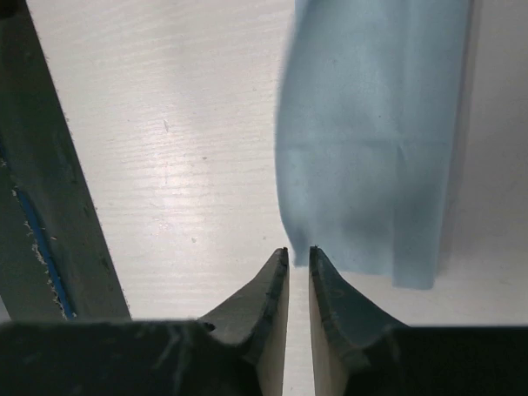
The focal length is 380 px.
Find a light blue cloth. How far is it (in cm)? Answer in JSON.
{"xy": [370, 83], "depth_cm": 14.3}
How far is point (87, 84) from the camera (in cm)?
18.8
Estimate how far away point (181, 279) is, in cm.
21.4
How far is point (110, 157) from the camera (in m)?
0.200
